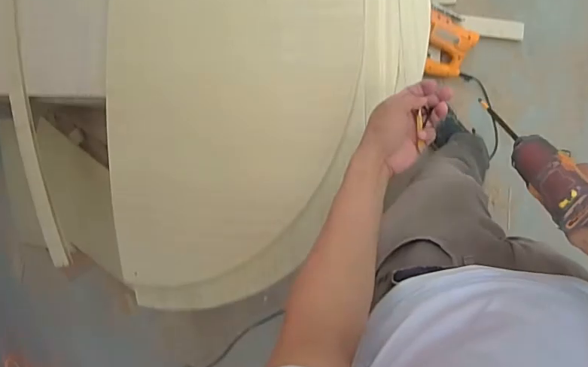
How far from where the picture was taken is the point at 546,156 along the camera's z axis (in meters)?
0.414

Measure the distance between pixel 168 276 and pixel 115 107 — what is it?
365 millimetres

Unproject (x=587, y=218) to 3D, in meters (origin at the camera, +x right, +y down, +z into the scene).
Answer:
(0.273, 0.047, 0.379)

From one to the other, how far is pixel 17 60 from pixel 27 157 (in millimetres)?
245

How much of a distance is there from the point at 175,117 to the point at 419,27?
48.7cm

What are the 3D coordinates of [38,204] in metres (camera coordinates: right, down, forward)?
(-0.658, 0.090, 1.065)

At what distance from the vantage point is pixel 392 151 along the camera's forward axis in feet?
1.860

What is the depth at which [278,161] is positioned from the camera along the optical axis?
0.832 meters

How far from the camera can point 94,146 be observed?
61.49 inches

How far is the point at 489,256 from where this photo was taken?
0.555m

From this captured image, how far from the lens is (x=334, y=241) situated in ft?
1.665

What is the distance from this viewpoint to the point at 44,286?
1.884 m

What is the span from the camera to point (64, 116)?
160.0cm

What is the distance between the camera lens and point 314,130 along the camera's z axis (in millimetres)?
808

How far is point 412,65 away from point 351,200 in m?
0.363

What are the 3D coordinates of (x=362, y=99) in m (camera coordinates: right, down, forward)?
(0.119, -0.147, 0.790)
